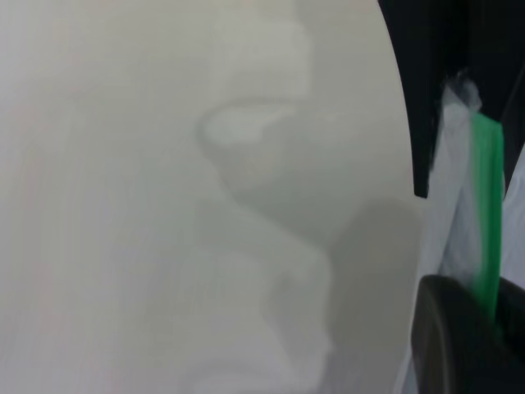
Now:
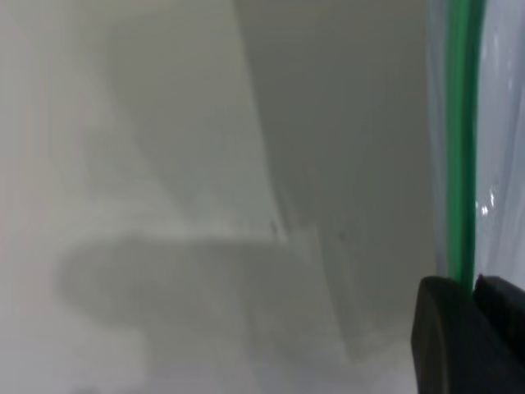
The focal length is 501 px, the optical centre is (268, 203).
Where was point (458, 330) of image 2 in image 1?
on the gripper
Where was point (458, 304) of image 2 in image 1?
on the gripper
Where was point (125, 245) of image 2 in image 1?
out of view
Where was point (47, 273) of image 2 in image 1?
out of view
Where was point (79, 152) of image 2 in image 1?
out of view
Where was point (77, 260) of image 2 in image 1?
out of view
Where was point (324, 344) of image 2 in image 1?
out of view
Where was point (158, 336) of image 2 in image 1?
out of view
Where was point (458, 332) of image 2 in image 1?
on the gripper
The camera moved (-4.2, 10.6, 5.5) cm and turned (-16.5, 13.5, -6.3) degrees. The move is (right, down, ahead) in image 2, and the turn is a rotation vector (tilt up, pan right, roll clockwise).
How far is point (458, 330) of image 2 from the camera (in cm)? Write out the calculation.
Same point in image 1: it moves with the camera, so can't triangulate
Estimated depth ≈ 10.0 cm
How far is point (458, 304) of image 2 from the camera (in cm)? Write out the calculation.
Same point in image 1: it moves with the camera, so can't triangulate
Estimated depth ≈ 11.0 cm
